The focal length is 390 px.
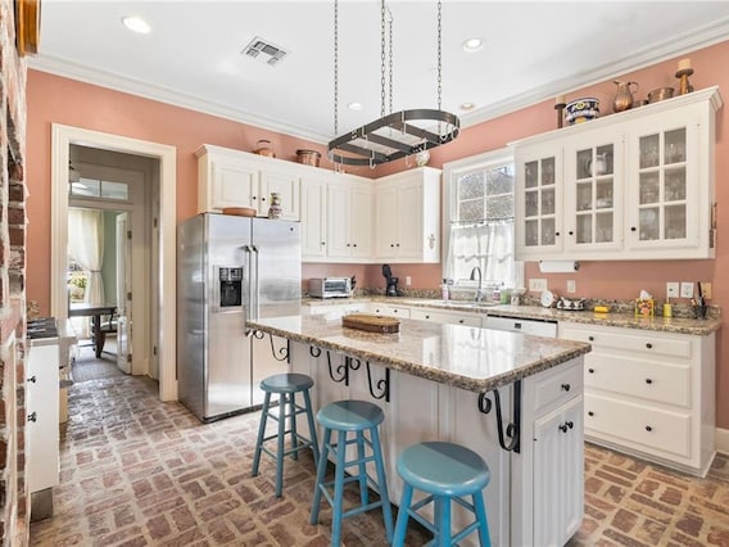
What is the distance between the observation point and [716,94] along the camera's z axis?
2588 mm

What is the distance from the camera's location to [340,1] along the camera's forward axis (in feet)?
8.23

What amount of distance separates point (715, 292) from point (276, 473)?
3.17 metres

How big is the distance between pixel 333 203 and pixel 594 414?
3.33 m

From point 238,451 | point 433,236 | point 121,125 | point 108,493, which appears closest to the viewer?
point 108,493

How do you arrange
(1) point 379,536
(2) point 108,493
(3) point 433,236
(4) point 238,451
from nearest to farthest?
1. (1) point 379,536
2. (2) point 108,493
3. (4) point 238,451
4. (3) point 433,236

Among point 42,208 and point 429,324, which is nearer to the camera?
point 429,324

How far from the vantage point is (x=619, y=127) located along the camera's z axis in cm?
290

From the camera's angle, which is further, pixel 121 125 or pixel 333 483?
pixel 121 125

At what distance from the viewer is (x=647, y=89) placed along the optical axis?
3.03m

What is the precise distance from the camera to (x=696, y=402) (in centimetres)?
236

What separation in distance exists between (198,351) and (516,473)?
2.78m

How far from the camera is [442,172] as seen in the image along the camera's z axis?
15.0ft

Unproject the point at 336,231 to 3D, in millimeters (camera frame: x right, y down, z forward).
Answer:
(-329, -504, 4751)

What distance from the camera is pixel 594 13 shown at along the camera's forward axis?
2.56 m

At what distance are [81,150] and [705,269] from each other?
5836 millimetres

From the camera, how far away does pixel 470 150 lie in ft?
14.2

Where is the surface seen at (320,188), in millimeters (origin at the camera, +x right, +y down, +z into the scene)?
(-510, -993, 4570)

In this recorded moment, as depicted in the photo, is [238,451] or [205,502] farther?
[238,451]

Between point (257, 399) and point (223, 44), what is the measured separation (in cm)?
296

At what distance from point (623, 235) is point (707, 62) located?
134cm

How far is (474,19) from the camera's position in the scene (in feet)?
8.68

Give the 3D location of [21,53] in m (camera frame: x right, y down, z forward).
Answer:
(-1.02, -0.66, 1.19)
